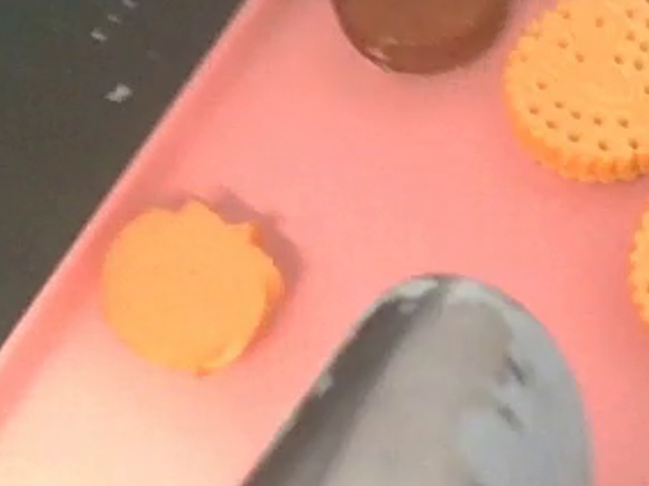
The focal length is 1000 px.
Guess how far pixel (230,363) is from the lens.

23cm

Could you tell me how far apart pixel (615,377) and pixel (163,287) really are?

10cm

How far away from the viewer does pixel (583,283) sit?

23cm

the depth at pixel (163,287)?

23cm

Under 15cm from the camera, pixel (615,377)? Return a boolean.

False

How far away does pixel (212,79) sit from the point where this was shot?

26cm

